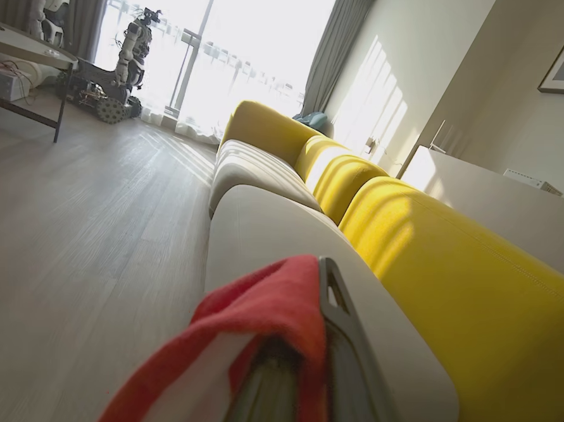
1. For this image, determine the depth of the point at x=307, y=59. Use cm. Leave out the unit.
357.9
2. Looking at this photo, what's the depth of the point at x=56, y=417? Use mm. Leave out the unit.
670
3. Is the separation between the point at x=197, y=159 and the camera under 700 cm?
yes
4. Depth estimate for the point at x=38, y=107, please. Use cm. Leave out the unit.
239.8
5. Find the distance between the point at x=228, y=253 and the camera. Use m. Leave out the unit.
0.971
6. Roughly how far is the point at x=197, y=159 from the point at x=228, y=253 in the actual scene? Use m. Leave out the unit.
2.148
